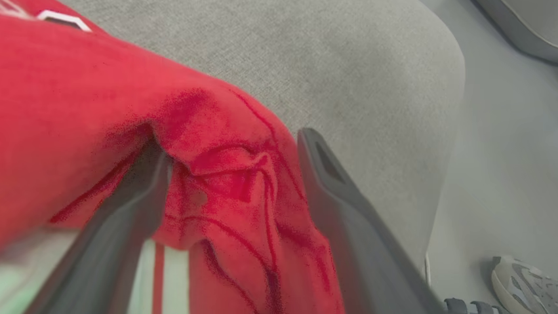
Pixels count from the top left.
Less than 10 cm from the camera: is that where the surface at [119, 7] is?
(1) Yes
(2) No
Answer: (2)
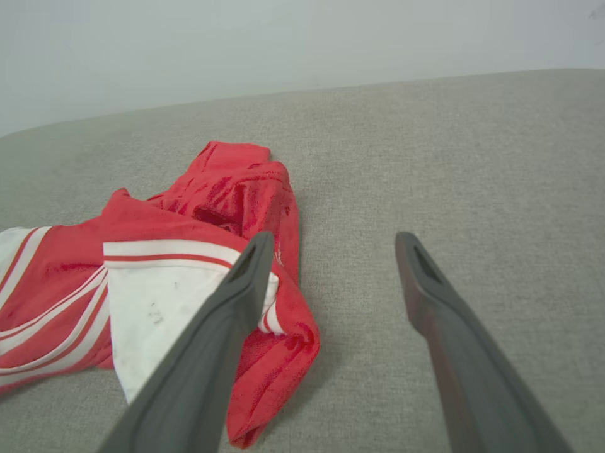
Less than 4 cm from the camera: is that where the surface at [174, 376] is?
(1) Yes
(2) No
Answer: (2)
